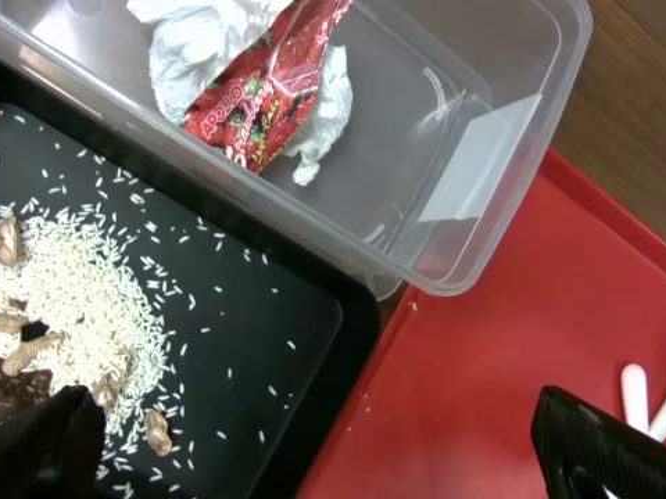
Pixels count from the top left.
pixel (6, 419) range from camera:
23.3cm
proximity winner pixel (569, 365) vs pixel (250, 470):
pixel (250, 470)
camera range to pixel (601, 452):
7.4cm
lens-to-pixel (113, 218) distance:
26.0cm
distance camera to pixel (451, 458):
31.6cm
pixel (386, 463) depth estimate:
30.1cm
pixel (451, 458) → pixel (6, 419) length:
27.7cm
